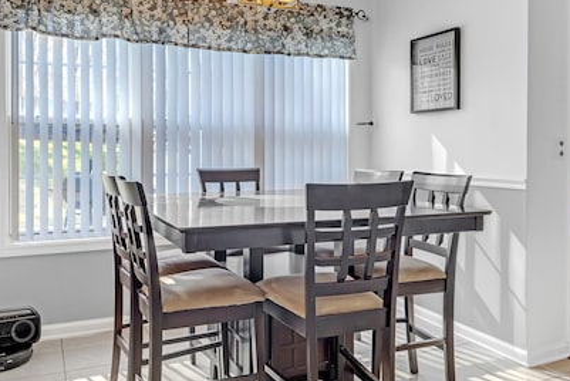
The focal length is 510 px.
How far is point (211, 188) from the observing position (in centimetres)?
368

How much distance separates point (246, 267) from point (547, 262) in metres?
1.84

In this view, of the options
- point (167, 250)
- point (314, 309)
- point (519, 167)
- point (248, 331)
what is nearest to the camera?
point (314, 309)

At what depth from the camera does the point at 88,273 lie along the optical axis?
3289mm

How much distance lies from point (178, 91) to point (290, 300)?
2.03 meters

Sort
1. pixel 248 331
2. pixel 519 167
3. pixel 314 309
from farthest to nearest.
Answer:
pixel 519 167 → pixel 248 331 → pixel 314 309

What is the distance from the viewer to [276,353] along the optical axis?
236 cm

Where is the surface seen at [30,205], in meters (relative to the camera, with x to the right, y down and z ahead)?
(-1.62, 0.10, 3.14)

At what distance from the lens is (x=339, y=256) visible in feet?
6.53

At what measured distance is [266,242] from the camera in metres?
1.91

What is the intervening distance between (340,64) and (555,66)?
1.60 metres

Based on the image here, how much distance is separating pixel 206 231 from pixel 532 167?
81.8 inches

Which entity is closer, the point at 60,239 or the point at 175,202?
the point at 175,202

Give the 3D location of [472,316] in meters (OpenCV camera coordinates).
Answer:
(1.17, 0.78, 3.37)

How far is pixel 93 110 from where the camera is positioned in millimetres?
3247

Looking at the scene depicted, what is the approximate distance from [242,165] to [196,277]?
68.6 inches

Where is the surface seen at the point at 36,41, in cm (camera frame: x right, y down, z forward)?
(-159, -95, 308)

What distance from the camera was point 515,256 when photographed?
3.07 metres

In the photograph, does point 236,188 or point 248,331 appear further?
point 236,188

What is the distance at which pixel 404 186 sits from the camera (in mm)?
1895

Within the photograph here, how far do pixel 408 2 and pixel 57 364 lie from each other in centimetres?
338

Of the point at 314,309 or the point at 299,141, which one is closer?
the point at 314,309

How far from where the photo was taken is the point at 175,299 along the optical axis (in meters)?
1.93
